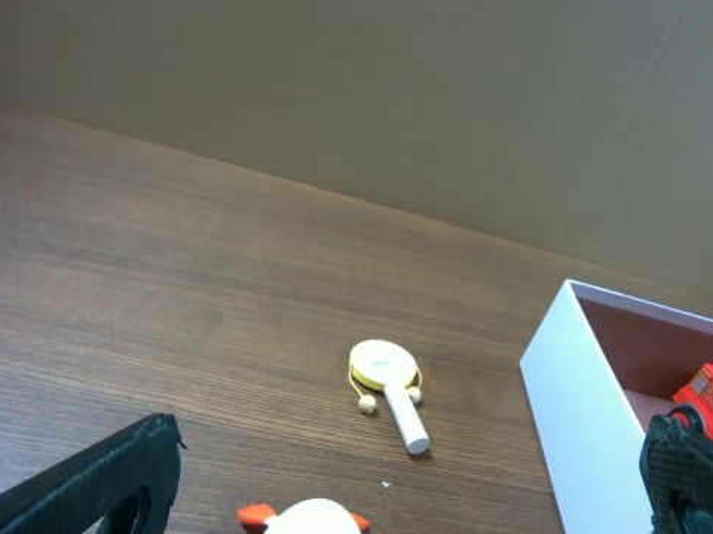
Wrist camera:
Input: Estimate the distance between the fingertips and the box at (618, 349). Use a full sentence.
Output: The gap between the jaw tips and the box at (618, 349) is about 34.8 centimeters.
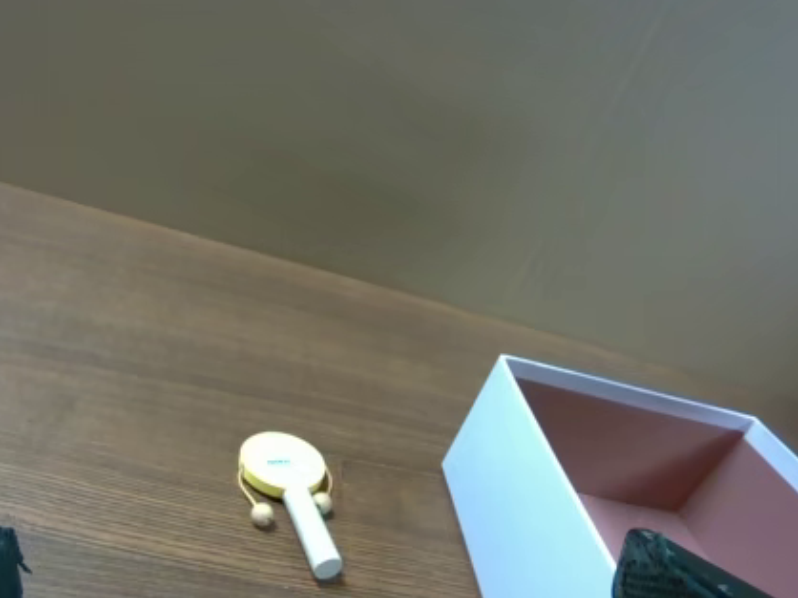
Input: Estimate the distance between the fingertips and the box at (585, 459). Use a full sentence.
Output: The gap between the jaw tips and the box at (585, 459) is about 35.7 centimeters.
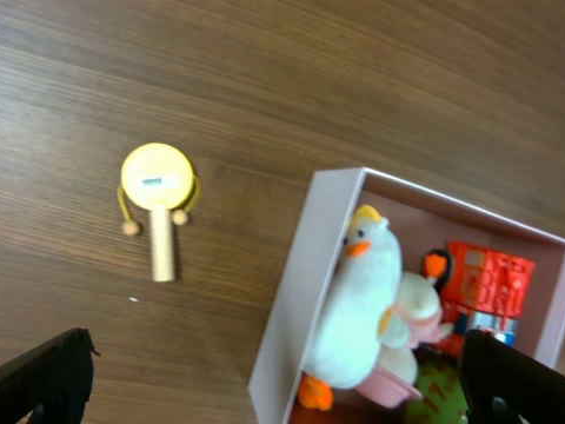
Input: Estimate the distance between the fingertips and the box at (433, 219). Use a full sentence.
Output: The gap between the jaw tips and the box at (433, 219) is about 29.3 centimeters.
